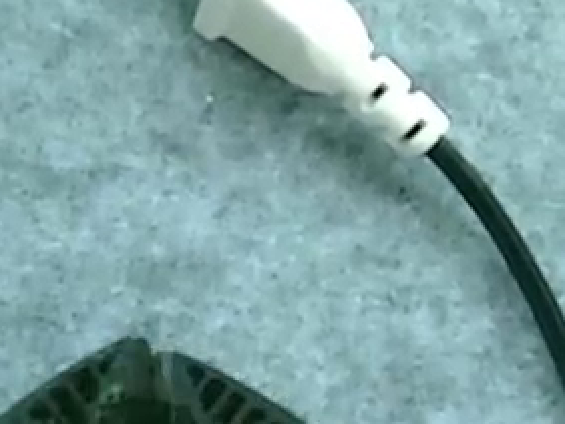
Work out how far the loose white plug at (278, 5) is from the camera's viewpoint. That's 4.7 inches.
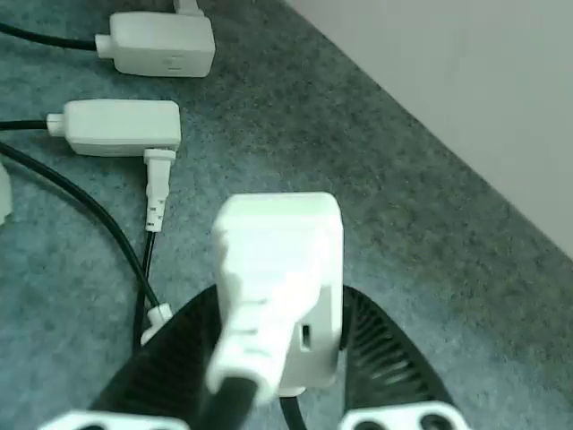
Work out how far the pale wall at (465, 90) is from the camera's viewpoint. That's 9.9 inches.
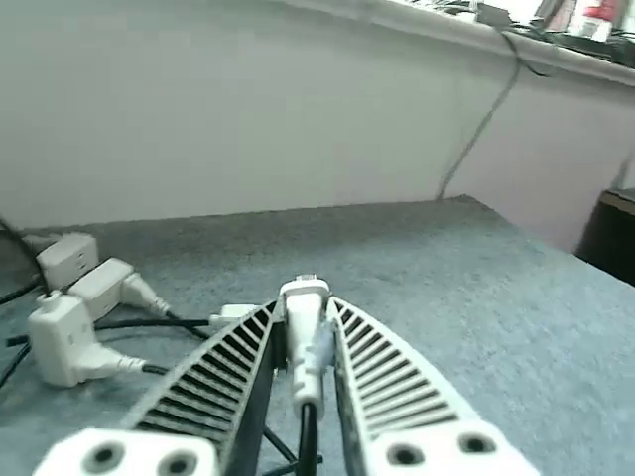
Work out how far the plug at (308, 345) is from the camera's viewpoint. That's 4.8 inches.
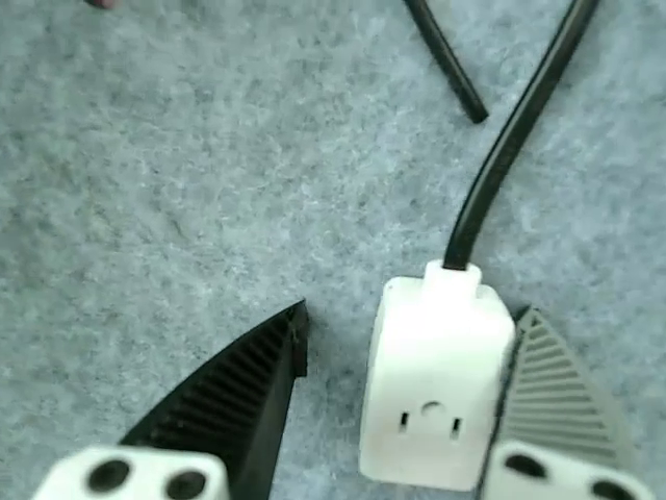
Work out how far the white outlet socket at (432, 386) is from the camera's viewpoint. That's 4.0 inches.
